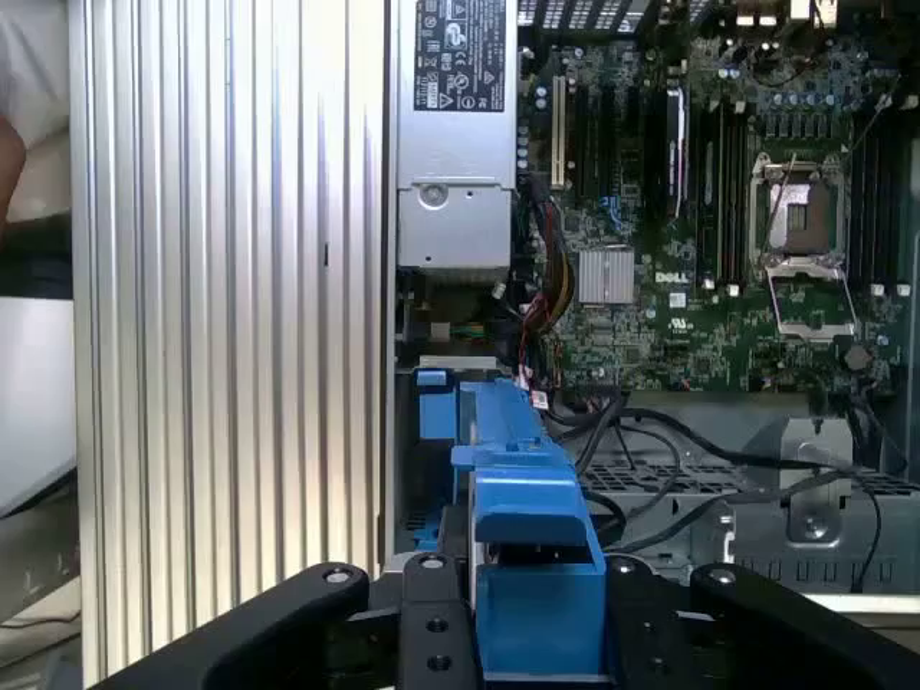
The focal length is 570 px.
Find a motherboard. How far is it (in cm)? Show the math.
Location: (723, 176)
Edge pixels: (710, 390), (718, 37)
Apparent span = sqrt((718 - 710)**2 + (390 - 37)**2) = 353 px
True span ~ 28.0 cm
Distance = focal length * true span / apparent span = 570 * 28.0 / 353 = 45.2 cm
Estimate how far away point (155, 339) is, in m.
0.47
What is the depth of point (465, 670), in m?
0.08
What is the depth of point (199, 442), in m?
0.48
